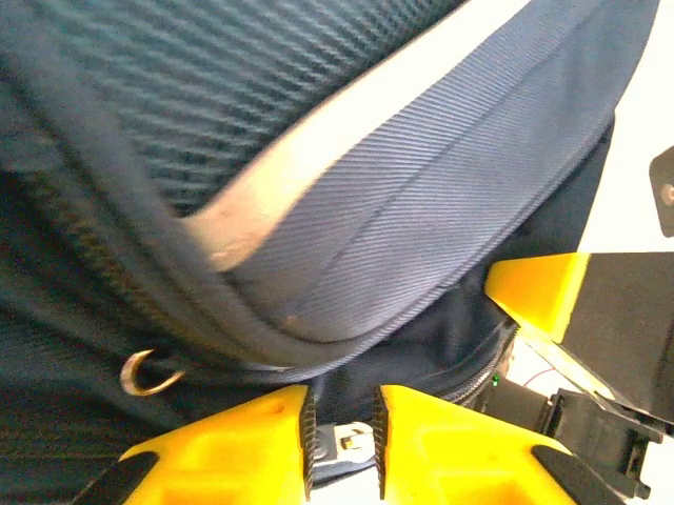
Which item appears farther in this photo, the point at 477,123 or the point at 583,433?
the point at 583,433

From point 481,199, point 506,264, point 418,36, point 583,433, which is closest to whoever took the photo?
point 418,36

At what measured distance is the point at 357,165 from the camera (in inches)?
2.76

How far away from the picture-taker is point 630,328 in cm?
14.1

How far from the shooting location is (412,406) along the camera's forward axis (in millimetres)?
78

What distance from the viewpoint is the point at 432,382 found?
14.3 cm

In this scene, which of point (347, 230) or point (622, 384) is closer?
point (347, 230)

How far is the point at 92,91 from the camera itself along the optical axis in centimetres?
4.6

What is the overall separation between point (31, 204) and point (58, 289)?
0.54 inches

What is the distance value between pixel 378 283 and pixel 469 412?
3.1 cm

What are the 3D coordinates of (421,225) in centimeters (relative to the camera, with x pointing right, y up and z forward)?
(1.9, 0.5, 9.2)

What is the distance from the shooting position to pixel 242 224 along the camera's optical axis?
6.2cm

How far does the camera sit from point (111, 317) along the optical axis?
2.54 inches

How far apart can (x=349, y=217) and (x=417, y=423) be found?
38 mm

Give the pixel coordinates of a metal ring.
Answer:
(142, 372)

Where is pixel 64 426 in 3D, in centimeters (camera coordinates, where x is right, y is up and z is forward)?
(-4.7, -3.0, 7.0)

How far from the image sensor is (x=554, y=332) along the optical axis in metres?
0.145

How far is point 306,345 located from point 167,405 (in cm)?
2.9
